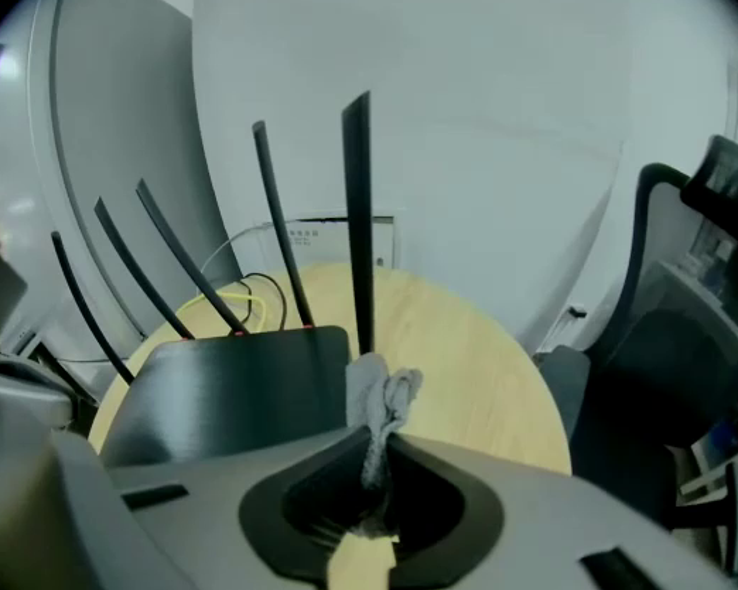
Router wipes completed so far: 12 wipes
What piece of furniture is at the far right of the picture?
a black office chair
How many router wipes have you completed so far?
12 wipes
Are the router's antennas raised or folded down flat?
The router's antennas are raised.
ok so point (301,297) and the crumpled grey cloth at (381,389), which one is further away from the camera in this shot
Point (301,297), it's more distant.
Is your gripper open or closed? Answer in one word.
closed
